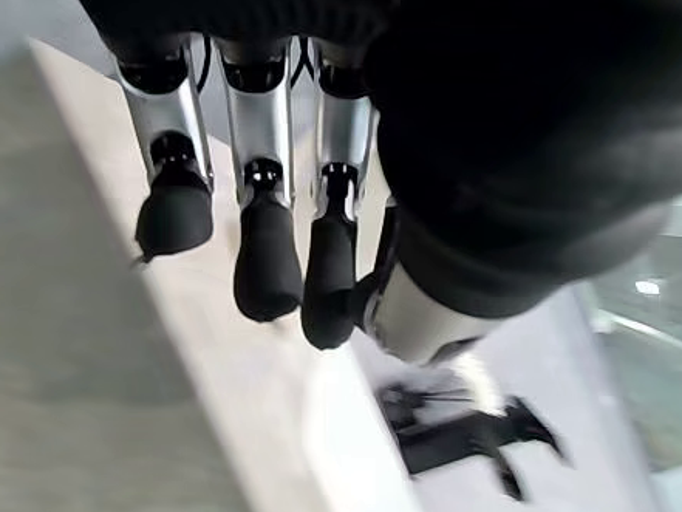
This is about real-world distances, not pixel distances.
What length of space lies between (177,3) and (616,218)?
6.5 cm

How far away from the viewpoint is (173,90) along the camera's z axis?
0.377 feet

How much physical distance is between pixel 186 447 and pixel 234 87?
0.134 metres

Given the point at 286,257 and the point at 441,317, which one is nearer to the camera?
the point at 441,317

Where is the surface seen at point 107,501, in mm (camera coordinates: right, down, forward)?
(-91, 96, 183)

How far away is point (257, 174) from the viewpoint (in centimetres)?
14.1

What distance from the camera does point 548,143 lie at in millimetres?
53

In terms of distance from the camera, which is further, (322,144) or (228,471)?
(228,471)

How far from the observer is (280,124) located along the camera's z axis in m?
0.137

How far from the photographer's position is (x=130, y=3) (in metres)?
0.068

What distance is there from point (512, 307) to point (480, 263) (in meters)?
0.016

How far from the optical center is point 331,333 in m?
0.134

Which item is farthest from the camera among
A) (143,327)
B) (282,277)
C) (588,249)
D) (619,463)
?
(619,463)

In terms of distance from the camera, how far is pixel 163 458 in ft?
0.596

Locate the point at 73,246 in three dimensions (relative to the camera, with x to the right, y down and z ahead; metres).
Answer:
(-0.099, -0.003, 0.172)

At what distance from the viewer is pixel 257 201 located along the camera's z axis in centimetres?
14.1

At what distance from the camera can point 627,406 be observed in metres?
0.718

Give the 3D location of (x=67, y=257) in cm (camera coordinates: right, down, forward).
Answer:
(-10.1, 0.1, 17.2)

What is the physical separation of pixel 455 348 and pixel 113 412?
139mm

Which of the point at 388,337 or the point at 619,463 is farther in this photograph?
the point at 619,463

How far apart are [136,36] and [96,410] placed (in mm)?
151

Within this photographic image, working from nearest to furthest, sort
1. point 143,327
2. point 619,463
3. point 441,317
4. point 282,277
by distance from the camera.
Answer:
point 441,317 → point 282,277 → point 143,327 → point 619,463

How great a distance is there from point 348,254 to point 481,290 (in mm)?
64
